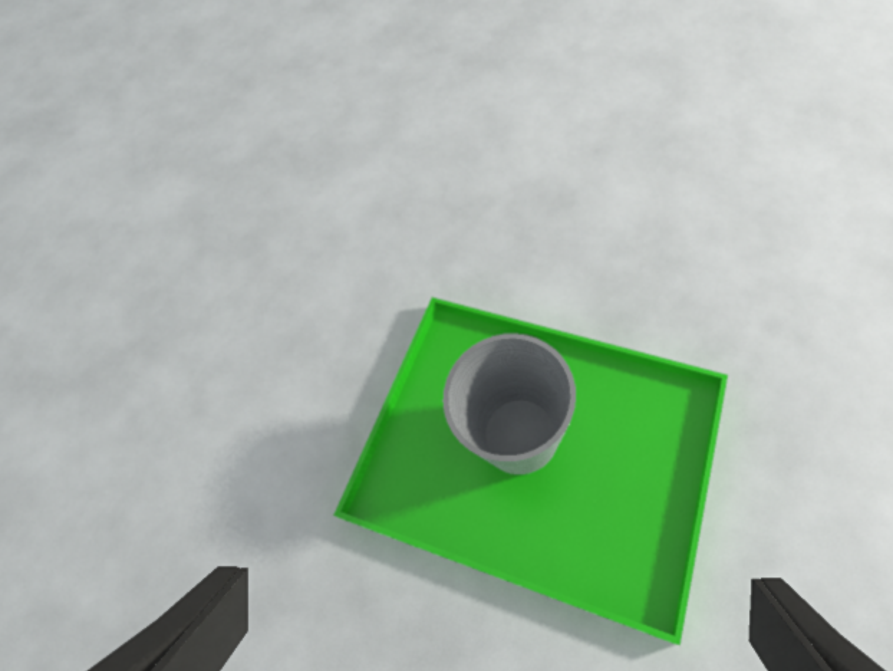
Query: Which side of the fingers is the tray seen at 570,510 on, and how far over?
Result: 42 mm right
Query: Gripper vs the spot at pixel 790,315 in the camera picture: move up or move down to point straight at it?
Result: Up
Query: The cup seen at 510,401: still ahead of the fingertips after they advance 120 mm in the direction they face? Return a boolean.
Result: True
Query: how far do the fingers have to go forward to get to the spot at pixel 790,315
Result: Approx. 313 mm
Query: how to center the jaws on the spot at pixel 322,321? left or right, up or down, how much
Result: 145 mm left, 22 mm up
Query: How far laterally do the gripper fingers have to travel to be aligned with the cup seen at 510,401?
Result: 4 mm right
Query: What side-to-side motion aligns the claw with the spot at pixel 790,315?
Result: 208 mm right
